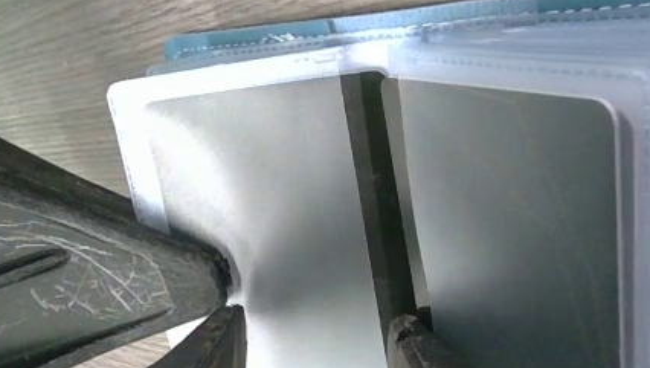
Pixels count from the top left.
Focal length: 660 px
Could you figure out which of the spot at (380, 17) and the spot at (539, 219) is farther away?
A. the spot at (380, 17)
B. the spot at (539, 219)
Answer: A
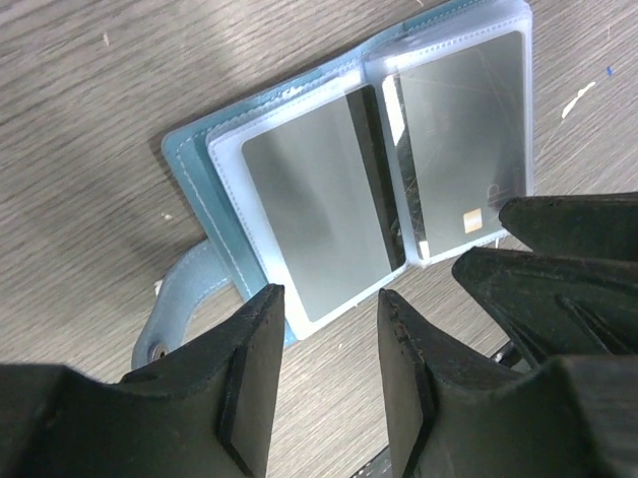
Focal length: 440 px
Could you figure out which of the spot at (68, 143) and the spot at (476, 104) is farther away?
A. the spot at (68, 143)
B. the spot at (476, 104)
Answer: B
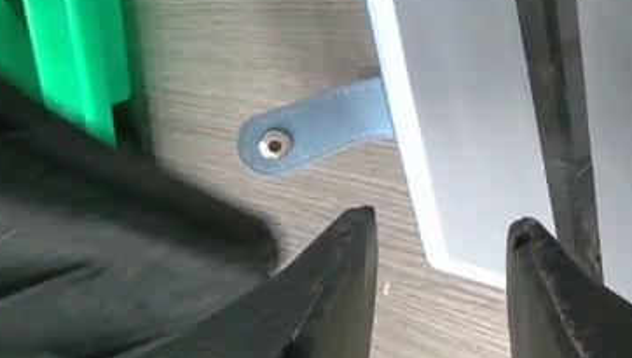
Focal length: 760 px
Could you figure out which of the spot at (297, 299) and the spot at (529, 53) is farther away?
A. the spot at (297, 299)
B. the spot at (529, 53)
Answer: B
